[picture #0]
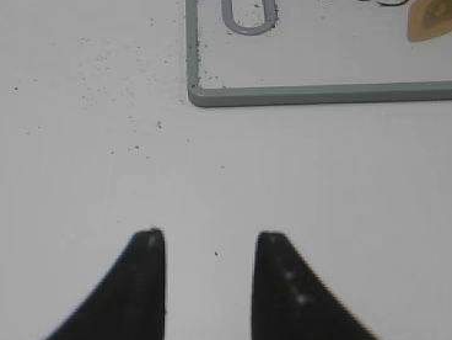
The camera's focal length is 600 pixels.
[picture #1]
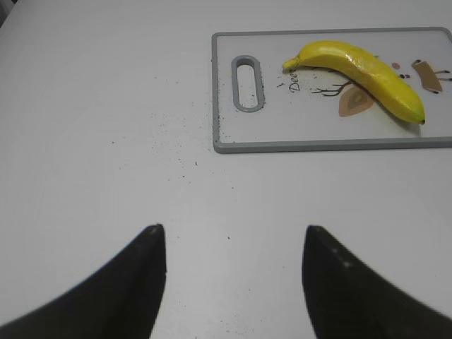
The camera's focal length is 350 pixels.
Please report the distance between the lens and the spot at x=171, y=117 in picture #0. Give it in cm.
approx. 40 centimetres

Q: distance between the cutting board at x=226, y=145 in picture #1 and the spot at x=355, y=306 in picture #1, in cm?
approx. 33 centimetres

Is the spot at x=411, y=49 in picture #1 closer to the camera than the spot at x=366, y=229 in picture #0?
no

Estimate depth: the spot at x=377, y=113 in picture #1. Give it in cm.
approx. 43 centimetres

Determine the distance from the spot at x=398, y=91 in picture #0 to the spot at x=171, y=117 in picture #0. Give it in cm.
approx. 15 centimetres

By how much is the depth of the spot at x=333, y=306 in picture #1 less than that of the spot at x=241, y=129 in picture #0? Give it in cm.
30 centimetres

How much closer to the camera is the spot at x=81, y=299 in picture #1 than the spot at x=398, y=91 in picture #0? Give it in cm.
33 centimetres

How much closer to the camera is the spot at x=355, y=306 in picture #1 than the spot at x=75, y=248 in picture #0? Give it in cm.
28 centimetres

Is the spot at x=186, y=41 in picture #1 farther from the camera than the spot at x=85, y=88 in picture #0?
yes

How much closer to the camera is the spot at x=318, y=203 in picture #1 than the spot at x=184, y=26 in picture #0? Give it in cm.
8 centimetres

